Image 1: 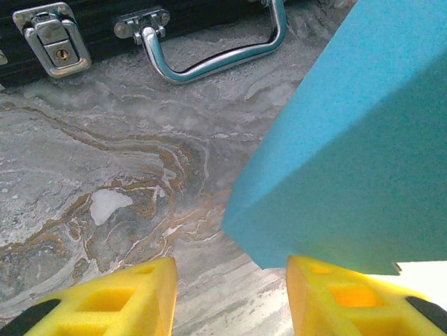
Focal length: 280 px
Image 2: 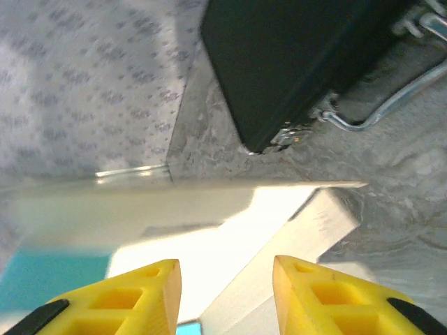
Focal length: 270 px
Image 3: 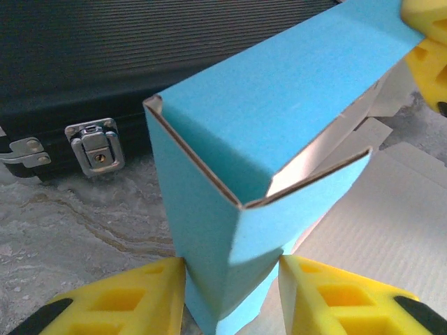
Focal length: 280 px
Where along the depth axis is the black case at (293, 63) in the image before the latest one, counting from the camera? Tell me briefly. Roughly 22 cm from the viewpoint.
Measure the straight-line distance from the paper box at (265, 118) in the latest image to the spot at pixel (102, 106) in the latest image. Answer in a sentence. The distance is about 12 cm.
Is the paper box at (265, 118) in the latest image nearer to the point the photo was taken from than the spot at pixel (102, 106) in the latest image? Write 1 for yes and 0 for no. 1
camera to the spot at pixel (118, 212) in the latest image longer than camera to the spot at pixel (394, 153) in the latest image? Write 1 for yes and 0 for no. 0
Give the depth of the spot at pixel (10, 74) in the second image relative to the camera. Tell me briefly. Maybe 49 cm.
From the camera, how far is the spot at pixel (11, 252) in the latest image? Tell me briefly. Somewhere near 15 cm.
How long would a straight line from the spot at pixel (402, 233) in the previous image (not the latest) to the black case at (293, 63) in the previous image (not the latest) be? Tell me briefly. Around 17 cm, point to point.
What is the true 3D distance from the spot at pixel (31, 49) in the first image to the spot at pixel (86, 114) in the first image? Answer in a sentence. It's about 4 cm.
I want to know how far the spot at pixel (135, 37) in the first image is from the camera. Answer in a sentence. It's about 16 cm away.
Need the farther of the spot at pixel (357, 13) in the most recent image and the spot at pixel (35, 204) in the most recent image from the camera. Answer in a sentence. That's the spot at pixel (35, 204) in the most recent image.
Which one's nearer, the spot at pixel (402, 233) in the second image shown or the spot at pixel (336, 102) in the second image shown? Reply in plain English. Going with the spot at pixel (402, 233) in the second image shown.
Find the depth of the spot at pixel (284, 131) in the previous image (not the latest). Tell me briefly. Maybe 27 cm.
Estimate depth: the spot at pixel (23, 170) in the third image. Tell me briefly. Approximately 16 cm.
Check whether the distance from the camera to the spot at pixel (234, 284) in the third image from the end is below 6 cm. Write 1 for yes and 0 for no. 0
